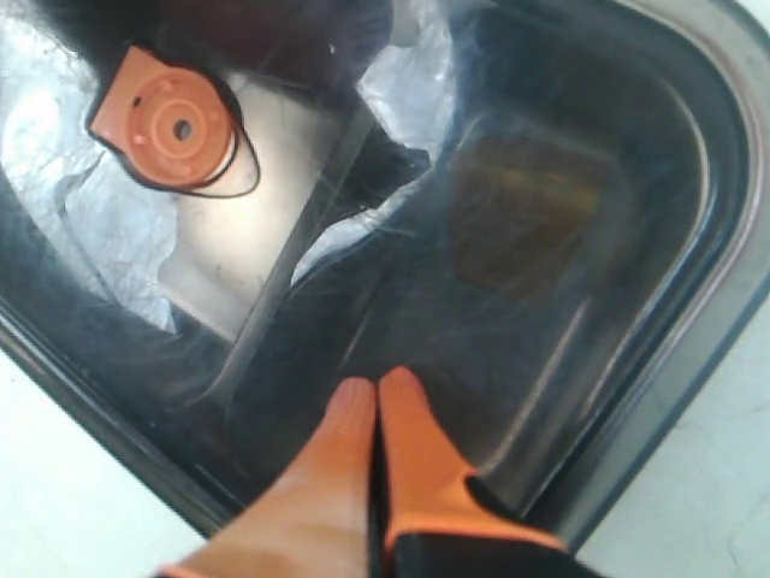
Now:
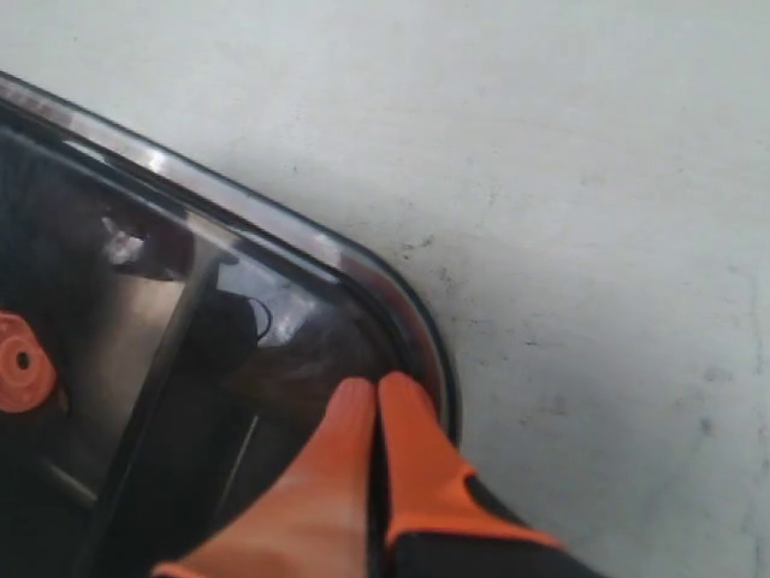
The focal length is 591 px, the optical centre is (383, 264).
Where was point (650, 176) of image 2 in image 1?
out of view
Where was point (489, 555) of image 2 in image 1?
on the gripper
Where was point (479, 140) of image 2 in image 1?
out of view
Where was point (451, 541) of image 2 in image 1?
on the gripper
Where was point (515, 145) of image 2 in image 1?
out of view
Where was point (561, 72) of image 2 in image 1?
out of view
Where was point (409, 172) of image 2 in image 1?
out of view
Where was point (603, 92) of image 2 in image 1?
out of view
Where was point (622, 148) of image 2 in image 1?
out of view
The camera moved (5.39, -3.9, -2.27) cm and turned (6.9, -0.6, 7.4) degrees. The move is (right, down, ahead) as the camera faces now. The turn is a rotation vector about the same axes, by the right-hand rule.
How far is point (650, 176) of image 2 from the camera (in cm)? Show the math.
Same point in image 1: out of view, so can't triangulate
Depth by eye ≈ 18.3 cm
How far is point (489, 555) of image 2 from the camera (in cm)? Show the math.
Same point in image 1: it moves with the camera, so can't triangulate
Depth by eye ≈ 6.3 cm
